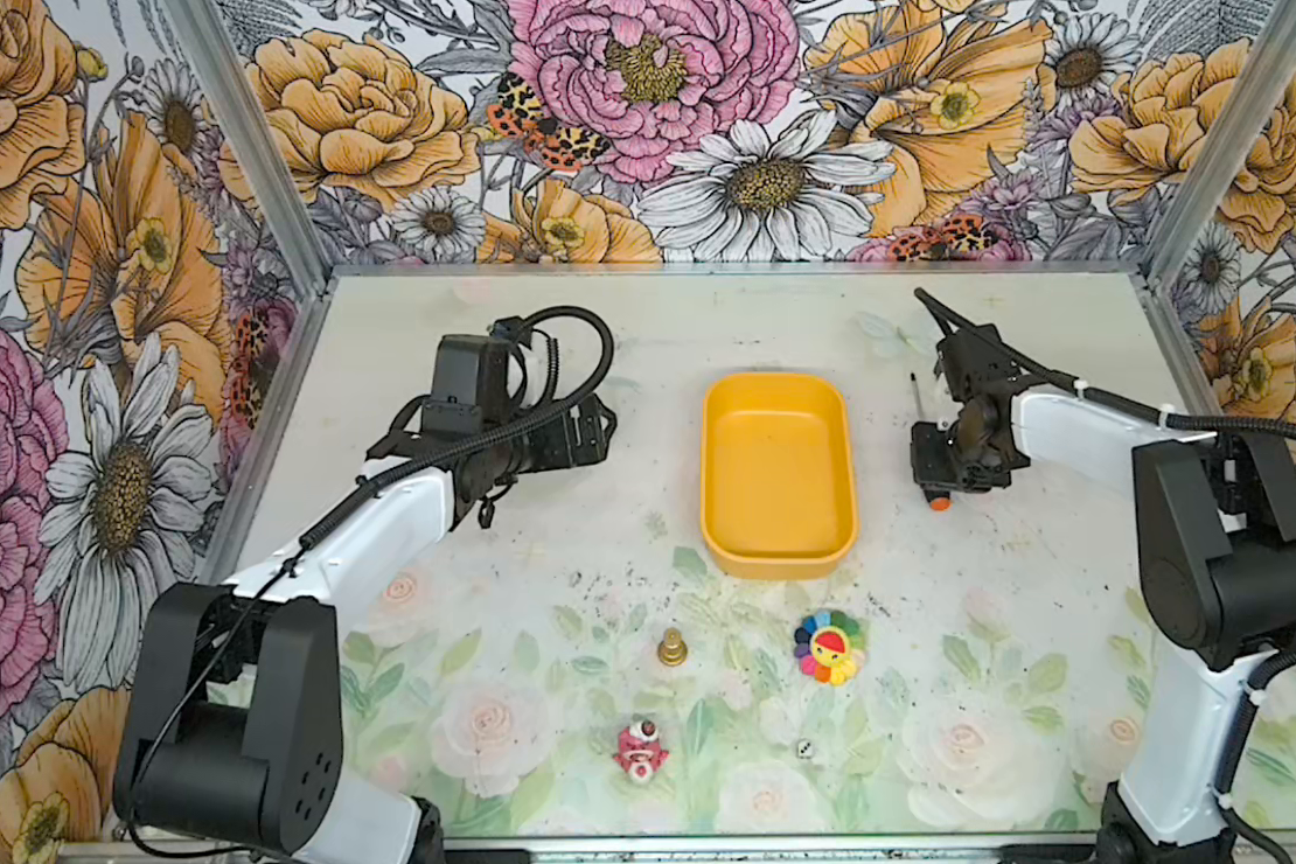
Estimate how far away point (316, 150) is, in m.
1.123
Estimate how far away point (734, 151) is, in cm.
113.3
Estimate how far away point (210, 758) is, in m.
0.443
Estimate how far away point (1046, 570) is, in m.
0.968
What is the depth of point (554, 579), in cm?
94.5
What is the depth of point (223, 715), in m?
0.461
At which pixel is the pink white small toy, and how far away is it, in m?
(639, 752), 0.788 m
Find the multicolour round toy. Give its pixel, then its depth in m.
(829, 648), 0.885 m
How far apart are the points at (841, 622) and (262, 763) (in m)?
0.582
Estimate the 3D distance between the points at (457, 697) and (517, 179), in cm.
63.9
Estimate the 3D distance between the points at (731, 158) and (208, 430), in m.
0.702
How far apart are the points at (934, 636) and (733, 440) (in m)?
0.311
